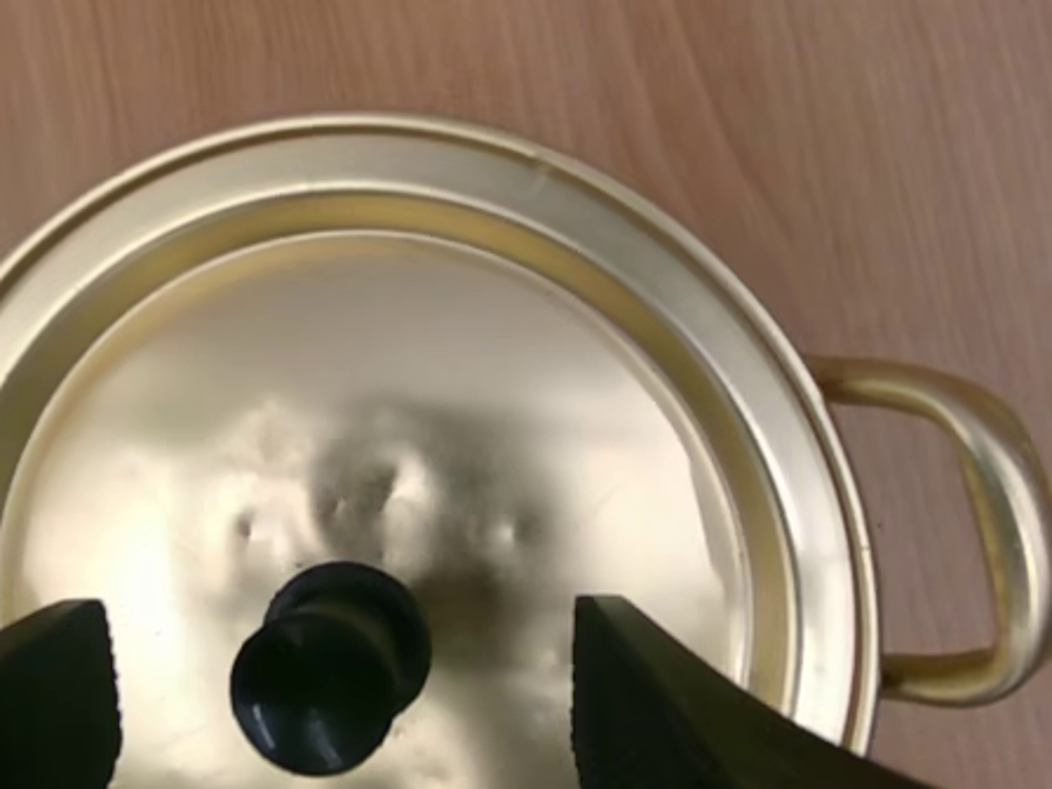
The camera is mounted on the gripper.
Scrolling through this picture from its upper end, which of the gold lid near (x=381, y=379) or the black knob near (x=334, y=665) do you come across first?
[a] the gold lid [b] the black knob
a
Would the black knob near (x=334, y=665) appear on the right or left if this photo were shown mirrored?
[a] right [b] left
a
